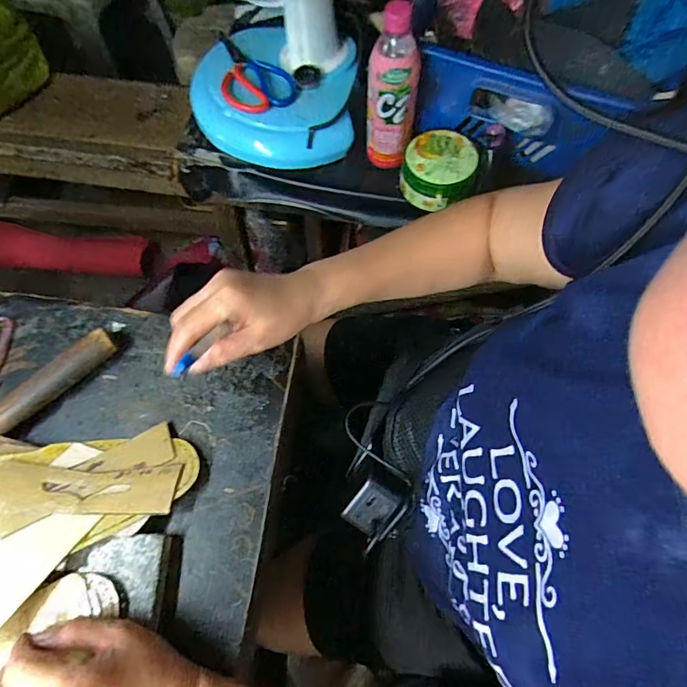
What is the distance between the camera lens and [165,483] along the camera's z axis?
1.175 ft

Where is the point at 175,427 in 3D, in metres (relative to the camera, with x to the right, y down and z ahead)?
(-0.151, 0.076, 0.393)

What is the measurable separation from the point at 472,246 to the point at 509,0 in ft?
1.218

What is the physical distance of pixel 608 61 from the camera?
1.611 feet

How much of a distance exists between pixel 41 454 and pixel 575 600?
1.294 feet

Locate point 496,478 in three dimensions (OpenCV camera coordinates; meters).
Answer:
(0.100, 0.088, 0.285)

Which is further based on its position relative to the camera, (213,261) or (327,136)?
(213,261)

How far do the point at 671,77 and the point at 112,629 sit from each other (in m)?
0.736

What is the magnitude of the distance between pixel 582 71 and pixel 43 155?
3.322 ft

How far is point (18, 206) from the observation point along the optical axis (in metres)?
1.158

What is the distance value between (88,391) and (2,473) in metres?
0.091

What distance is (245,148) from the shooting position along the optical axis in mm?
621

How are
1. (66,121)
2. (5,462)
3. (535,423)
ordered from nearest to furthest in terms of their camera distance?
(535,423), (5,462), (66,121)

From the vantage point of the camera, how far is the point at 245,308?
326mm

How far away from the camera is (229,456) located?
0.384 m

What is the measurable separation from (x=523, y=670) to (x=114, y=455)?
331 millimetres

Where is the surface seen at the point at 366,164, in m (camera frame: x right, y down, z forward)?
(0.033, -0.264, 0.641)

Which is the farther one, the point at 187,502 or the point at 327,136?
the point at 327,136

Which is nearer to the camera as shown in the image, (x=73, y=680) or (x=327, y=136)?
(x=73, y=680)

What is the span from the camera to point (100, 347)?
0.400 metres

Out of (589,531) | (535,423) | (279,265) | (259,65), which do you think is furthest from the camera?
(279,265)

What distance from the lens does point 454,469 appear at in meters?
0.365

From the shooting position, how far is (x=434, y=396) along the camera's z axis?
1.370ft
